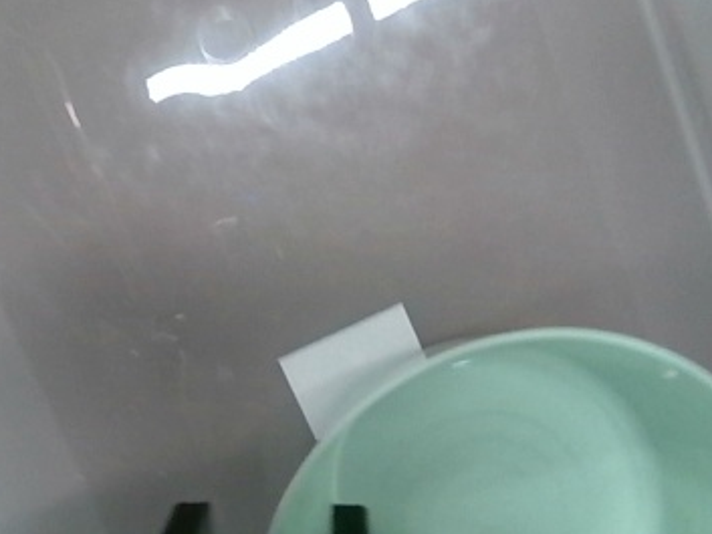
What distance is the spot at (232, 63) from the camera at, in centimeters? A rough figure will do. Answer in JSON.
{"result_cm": 19}
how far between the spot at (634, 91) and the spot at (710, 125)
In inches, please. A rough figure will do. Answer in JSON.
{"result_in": 1}
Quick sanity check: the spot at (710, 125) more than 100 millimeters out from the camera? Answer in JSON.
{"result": true}
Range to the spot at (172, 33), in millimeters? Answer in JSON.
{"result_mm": 188}
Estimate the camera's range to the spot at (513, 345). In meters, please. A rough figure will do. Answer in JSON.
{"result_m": 0.20}
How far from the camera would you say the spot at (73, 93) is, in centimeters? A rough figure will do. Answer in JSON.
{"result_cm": 19}
